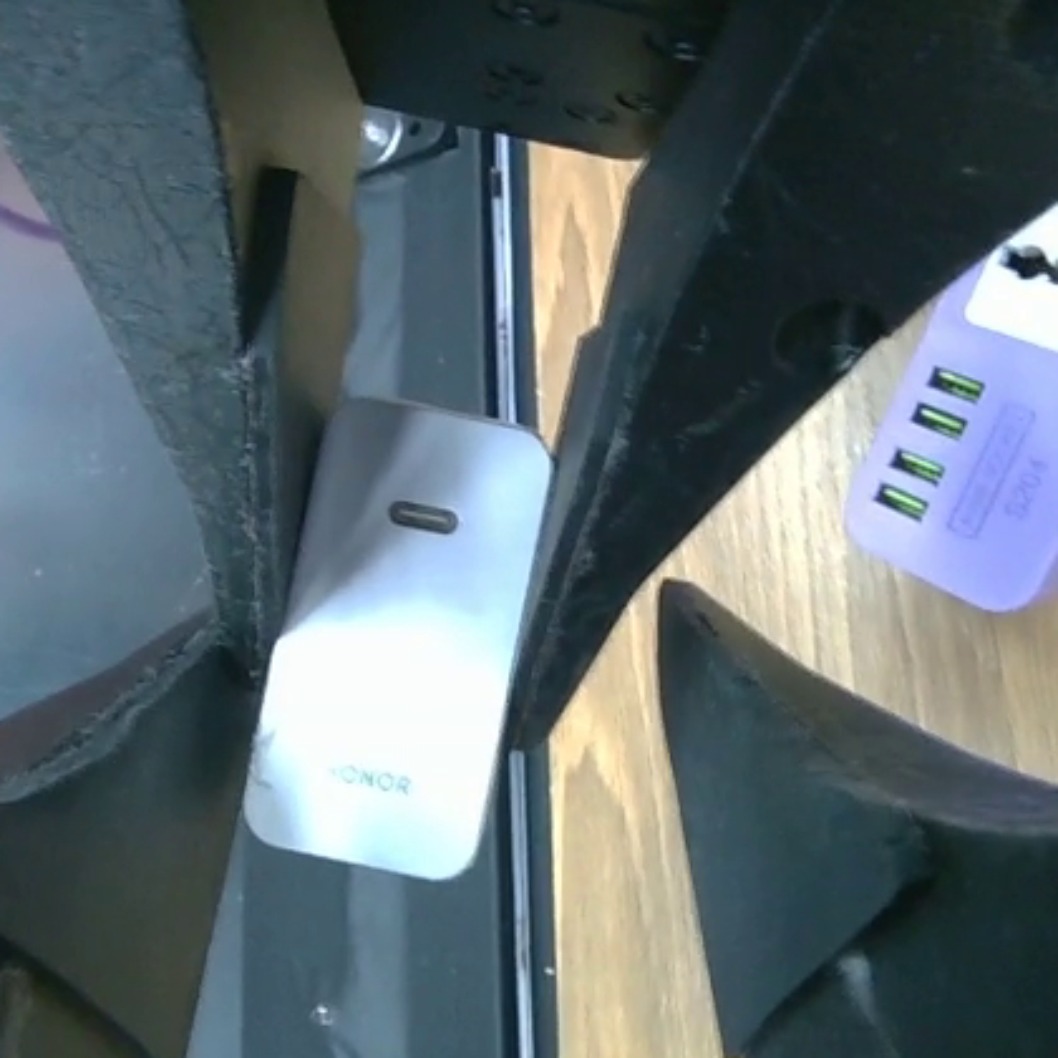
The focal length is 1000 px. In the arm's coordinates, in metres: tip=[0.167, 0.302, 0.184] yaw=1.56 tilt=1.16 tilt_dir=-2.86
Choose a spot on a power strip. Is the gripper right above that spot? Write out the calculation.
Power strip: pixel (1051, 353)
Going straight down, the gripper lands at: (458, 597)
Error right in the picture ≈ 0.074 m
Error up in the picture ≈ 0.059 m
Picture right, in the arm's axes = (cos(yaw), sin(yaw)) = (cos(1.56), sin(1.56)) = (0.011, 1.000)
Picture up, in the arm's axes = (-sin(yaw), cos(yaw)) = (-1.000, 0.011)
Move = error right * picture right + error up * picture up = 0.074 * (0.011, 1.000) + 0.059 * (-1.000, 0.011) = (-0.058, 0.075) m
Goal = tip + move = (0.167, 0.302) + (-0.058, 0.075) = (0.109, 0.377) m
Length of the move = sqrt((-0.058)^2 + 0.075^2) = 0.095 m
Lined up (within 0.02 m)? 0.095 >= 0.02, so no
